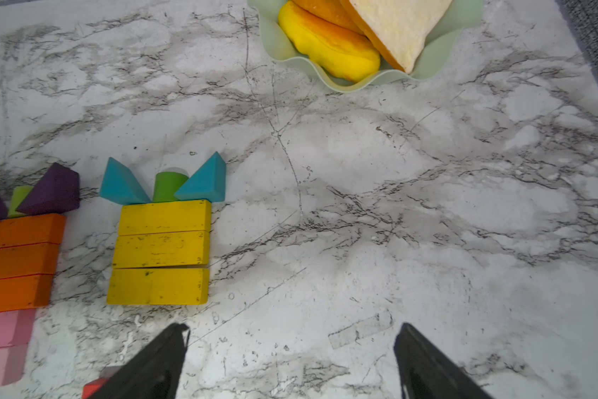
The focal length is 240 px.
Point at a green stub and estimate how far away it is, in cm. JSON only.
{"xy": [168, 187], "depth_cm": 24.8}
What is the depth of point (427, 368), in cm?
7.6
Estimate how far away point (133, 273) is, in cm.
22.6
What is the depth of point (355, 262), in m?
0.23
